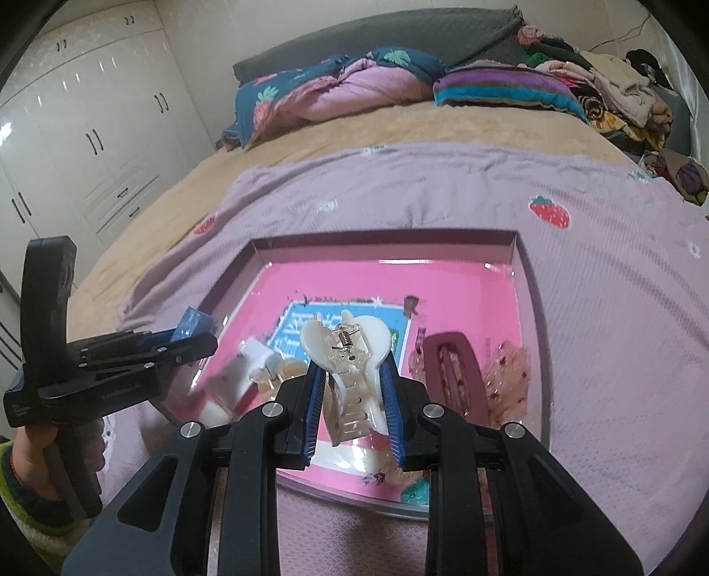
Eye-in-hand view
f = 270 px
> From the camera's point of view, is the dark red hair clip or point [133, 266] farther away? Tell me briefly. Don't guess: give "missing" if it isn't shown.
Point [133, 266].
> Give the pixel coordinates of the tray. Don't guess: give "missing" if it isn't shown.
[532, 310]
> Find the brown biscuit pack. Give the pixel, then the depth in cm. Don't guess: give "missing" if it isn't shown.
missing
